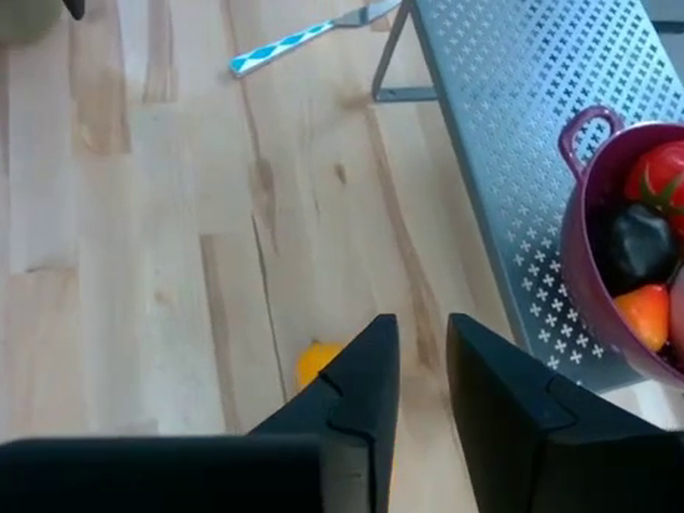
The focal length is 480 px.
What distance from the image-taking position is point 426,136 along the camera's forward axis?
474mm

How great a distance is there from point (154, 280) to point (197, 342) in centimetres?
5.9

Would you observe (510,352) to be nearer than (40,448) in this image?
No

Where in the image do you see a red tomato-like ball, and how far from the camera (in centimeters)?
(683, 184), 23.2 centimeters

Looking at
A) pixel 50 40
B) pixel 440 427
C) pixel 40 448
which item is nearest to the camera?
pixel 40 448

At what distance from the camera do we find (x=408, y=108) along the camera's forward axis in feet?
1.581

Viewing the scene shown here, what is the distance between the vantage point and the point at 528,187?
0.307 m

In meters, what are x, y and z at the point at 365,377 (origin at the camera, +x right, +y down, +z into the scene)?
(0.004, 0.019, 0.074)

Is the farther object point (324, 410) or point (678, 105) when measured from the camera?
point (678, 105)

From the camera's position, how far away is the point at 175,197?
1.340ft

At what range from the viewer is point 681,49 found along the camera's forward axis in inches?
74.71

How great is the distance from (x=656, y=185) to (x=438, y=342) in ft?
0.698

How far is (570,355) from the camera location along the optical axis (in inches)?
10.58

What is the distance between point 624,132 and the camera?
0.241 m

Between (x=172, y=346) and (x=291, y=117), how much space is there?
0.749 ft

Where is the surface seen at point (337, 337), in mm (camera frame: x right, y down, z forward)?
(-3, 65, 389)

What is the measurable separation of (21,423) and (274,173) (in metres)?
0.256

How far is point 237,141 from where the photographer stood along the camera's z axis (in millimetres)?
436
